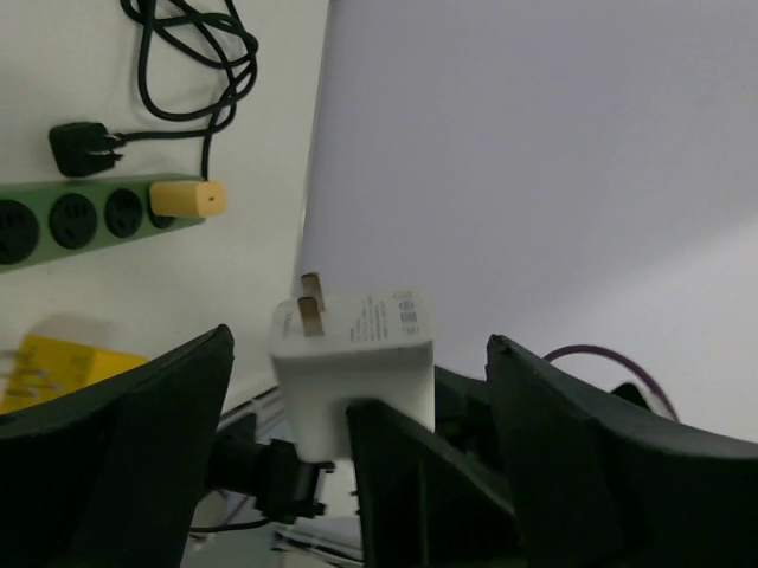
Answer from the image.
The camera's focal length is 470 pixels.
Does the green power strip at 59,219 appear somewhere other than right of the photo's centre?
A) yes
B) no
A) yes

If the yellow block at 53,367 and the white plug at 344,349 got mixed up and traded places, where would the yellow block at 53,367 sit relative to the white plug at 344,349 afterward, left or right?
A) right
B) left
A) right

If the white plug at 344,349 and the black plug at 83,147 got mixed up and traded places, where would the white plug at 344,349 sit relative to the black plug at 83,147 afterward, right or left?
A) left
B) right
A) left

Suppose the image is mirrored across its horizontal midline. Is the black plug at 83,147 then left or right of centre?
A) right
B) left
B) left

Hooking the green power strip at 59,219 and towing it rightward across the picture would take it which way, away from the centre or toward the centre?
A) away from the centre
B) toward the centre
B) toward the centre

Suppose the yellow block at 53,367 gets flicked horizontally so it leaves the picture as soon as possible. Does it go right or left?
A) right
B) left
B) left

